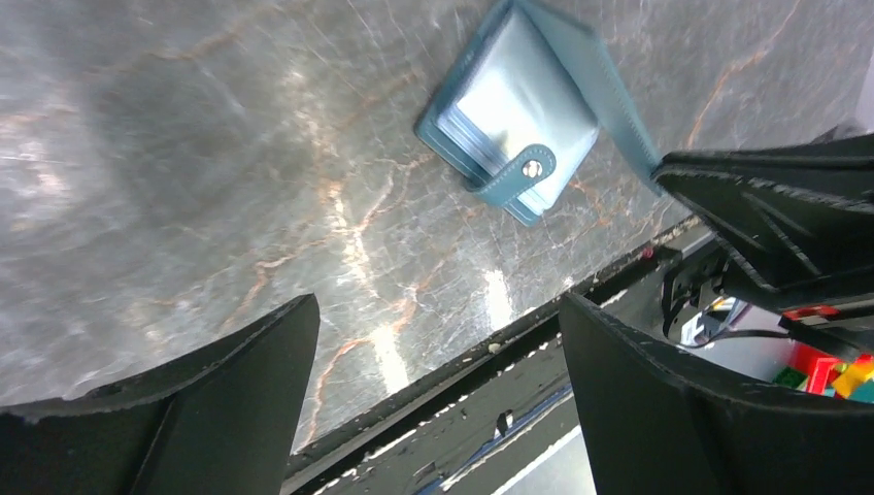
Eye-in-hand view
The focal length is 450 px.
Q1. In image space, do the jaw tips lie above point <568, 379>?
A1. yes

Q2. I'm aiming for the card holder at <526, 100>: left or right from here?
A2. right

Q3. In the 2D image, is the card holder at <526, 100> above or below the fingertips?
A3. above

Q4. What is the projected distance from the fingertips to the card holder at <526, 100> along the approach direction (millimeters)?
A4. 127 millimeters

